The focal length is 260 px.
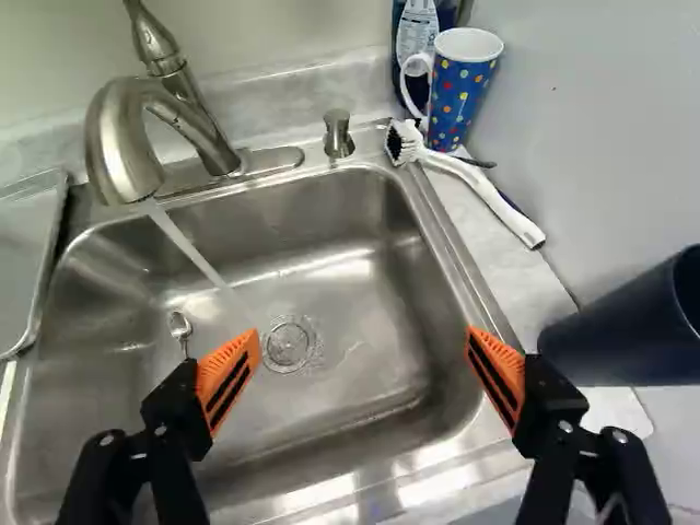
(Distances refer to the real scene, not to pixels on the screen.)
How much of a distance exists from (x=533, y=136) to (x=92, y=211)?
2.195 feet

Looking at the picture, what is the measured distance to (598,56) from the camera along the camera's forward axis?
23.5cm

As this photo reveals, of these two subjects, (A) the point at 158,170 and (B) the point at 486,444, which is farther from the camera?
(B) the point at 486,444

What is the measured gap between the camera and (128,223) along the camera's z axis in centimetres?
41.9

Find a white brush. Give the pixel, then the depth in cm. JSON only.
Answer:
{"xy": [475, 181], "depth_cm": 39.3}

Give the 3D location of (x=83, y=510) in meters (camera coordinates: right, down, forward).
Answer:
(-0.086, 0.074, 0.076)

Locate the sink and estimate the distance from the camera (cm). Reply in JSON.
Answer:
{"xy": [328, 257], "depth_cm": 58.5}

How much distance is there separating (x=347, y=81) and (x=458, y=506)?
602 millimetres

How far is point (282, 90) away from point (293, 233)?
24.5 cm

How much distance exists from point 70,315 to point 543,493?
1.809ft

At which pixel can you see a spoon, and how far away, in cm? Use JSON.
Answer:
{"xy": [181, 328], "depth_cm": 52.4}

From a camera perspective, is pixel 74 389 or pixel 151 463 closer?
pixel 151 463

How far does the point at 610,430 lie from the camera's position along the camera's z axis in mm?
103

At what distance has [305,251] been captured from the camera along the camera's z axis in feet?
1.87

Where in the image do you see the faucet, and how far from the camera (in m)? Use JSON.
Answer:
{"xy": [140, 137], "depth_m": 0.199}

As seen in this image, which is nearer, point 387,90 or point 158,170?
point 158,170

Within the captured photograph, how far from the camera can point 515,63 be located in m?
0.33

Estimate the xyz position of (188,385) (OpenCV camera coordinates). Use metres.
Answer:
(-0.077, 0.051, 0.117)

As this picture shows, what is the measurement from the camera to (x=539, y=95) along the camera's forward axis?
30.8 cm

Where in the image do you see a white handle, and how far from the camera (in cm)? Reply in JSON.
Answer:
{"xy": [490, 201], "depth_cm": 38.3}

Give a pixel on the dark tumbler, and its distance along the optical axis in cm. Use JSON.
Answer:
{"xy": [634, 323], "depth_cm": 17.8}

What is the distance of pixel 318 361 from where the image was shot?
0.52 meters

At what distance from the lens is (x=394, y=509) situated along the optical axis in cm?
24.2
